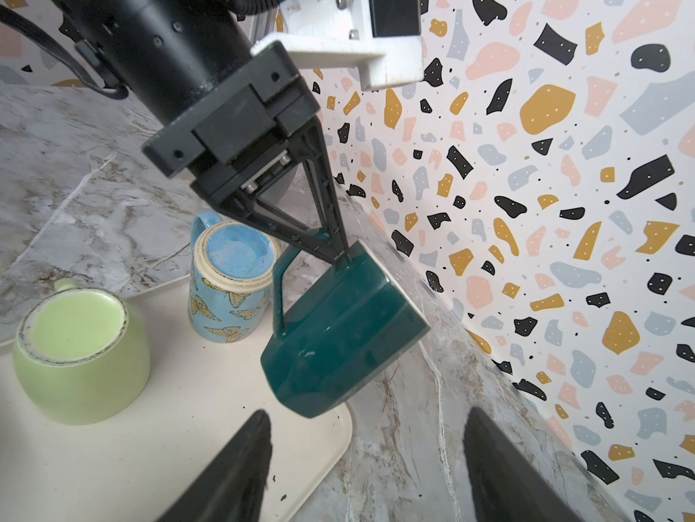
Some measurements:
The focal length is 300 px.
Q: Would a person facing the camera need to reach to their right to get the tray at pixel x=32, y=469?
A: Yes.
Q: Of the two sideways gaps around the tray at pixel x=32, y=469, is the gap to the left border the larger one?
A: No.
